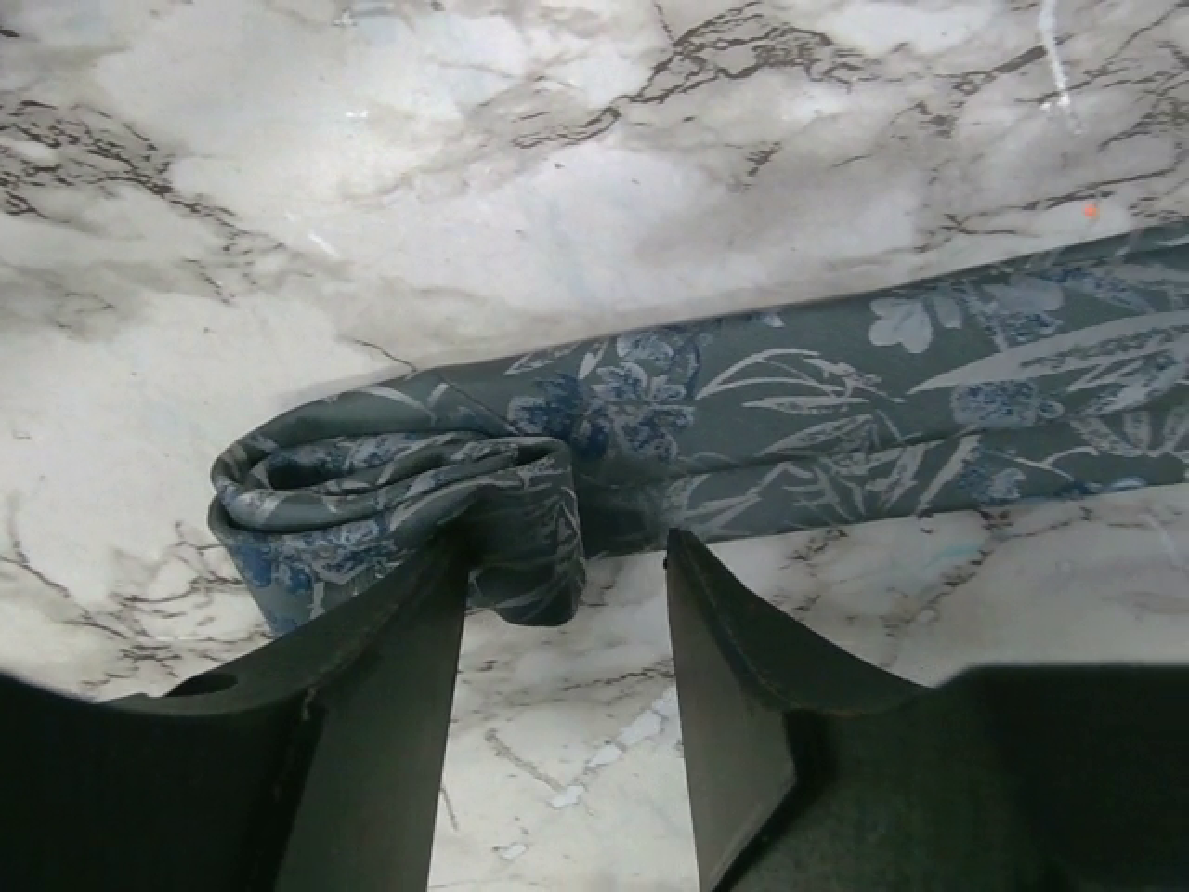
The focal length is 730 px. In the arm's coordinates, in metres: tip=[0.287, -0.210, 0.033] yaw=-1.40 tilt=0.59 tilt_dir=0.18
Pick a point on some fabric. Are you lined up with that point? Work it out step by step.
Fabric: at (1022, 380)
Spot straight below the gripper: (567, 547)
Error right in the image ≈ 0.088 m
Error up in the image ≈ 0.035 m
Image right, in the arm's axes = (cos(yaw), sin(yaw)) = (cos(-1.40), sin(-1.40)) = (0.170, -0.985)
Image up, in the arm's axes = (-sin(yaw), cos(yaw)) = (0.985, 0.170)
Move = error right × image right + error up × image up = 0.088 × (0.170, -0.985) + 0.035 × (0.985, 0.170) = (0.049, -0.081) m
New position = tip + move = (0.287, -0.210) + (0.049, -0.081) = (0.336, -0.291) m
Length of the move = √(0.049² + (-0.081)²) = 0.095 m
Lined up (within 0.02 m)? 0.095 ≥ 0.02, so no
